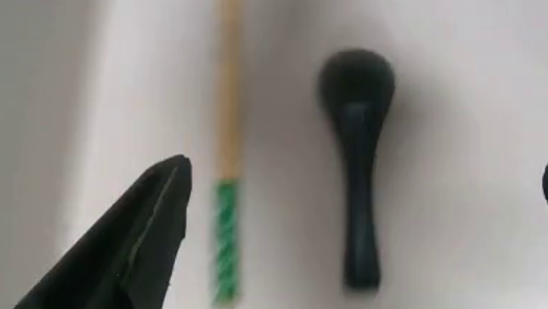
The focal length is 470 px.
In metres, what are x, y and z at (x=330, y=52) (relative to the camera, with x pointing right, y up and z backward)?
(0.037, 0.065, -0.300)

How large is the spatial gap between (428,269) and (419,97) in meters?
0.10

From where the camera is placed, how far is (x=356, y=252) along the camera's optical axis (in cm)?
26.1

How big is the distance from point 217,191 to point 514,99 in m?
0.19

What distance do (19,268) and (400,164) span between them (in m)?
0.21

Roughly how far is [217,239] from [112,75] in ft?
0.40

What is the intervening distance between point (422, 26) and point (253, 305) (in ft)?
0.66

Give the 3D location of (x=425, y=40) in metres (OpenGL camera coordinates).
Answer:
(0.097, 0.072, -0.292)

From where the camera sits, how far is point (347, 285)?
0.860 feet

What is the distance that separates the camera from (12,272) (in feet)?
0.82

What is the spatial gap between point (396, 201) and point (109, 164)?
17.6 cm

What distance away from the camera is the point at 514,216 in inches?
10.13

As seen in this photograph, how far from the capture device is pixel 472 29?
28.8 cm

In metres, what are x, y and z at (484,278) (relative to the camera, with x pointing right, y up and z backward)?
(0.120, -0.071, -0.251)

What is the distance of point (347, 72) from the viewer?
0.28 metres

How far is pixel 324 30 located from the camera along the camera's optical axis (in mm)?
304

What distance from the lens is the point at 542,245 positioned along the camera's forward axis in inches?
9.87

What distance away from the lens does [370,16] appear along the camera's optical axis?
0.30 metres
